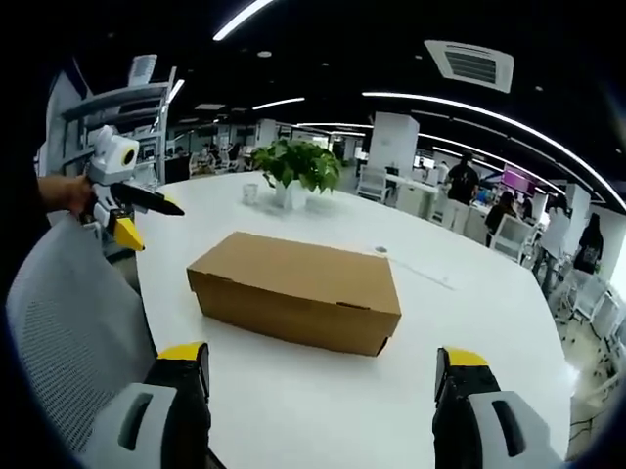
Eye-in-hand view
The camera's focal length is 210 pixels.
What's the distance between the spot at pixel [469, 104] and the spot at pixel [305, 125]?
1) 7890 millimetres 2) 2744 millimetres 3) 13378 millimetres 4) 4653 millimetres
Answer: 4
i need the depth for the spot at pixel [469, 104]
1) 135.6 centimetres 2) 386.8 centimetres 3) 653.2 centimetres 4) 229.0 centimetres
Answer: 4
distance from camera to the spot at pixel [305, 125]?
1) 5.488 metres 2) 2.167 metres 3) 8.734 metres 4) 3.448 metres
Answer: 1
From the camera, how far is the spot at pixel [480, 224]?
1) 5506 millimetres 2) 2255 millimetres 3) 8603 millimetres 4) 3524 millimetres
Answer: 2
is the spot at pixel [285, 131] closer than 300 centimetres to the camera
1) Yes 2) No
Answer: 2
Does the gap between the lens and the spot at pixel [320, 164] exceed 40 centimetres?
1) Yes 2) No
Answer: 1
